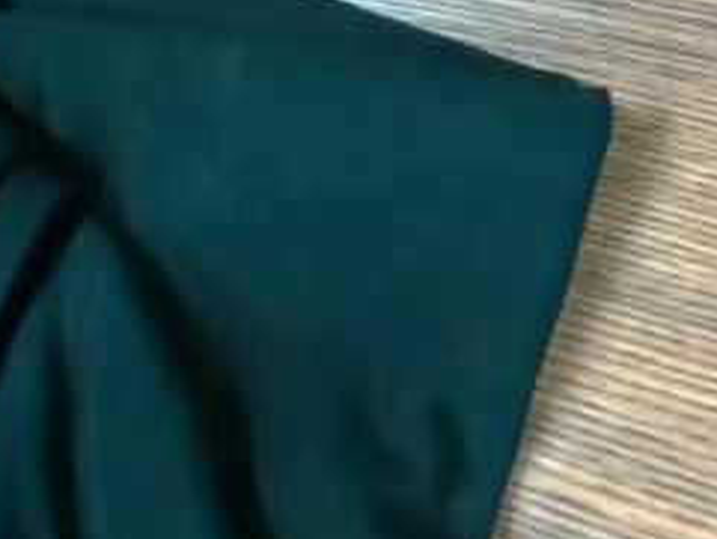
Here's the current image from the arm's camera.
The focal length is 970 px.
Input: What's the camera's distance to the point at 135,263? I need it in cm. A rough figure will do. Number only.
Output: 24
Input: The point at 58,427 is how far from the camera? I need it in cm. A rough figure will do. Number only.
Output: 24
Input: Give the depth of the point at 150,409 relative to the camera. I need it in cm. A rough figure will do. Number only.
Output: 23
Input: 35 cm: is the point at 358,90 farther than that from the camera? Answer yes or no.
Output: No
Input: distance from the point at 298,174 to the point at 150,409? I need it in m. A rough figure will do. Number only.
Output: 0.07
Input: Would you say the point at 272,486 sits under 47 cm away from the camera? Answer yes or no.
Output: Yes
